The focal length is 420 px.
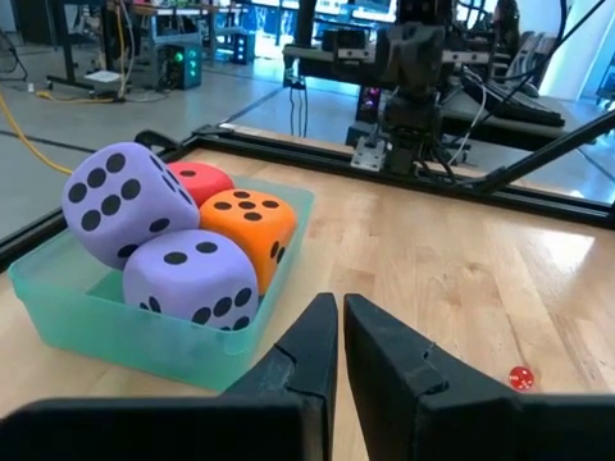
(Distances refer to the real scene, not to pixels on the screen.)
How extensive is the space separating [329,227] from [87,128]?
10.185 feet

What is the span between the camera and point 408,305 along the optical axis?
436 mm

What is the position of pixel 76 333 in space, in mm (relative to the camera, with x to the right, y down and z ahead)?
(-174, 78, 307)

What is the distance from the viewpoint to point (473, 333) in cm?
41.1

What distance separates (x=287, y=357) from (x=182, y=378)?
10.77 inches

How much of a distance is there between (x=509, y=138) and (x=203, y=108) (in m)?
3.424

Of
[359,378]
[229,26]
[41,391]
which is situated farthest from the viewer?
[229,26]

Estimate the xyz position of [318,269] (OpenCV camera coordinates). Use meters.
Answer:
(0.012, 0.044, 0.472)

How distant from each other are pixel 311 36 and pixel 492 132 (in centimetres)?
56.9

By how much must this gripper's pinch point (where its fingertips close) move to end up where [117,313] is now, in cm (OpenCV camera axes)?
(-13.9, 3.7, 17.2)

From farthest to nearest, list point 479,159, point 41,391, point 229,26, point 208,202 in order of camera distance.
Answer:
point 229,26 → point 479,159 → point 208,202 → point 41,391

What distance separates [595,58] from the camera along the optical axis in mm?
4660

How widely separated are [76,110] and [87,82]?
1.864 feet

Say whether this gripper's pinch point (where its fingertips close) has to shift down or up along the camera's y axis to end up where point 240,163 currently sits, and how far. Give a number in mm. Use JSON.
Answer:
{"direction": "up", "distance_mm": 135}

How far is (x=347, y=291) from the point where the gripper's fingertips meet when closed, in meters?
0.341

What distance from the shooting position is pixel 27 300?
11.74 inches

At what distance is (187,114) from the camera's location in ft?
12.172

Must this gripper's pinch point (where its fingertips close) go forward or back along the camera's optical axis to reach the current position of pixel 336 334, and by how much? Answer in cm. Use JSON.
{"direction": "back", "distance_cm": 2.8}

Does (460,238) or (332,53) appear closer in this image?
(460,238)

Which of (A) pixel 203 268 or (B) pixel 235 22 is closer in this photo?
(A) pixel 203 268

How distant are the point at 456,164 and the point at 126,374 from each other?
0.953m

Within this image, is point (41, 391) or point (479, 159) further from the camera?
point (479, 159)

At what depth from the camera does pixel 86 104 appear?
141.27 inches

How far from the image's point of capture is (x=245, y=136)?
79.3cm

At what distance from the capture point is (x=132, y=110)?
11.755 ft

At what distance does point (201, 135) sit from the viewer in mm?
758

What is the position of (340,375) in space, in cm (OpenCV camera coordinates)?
(2.7, 12.1, 34.5)
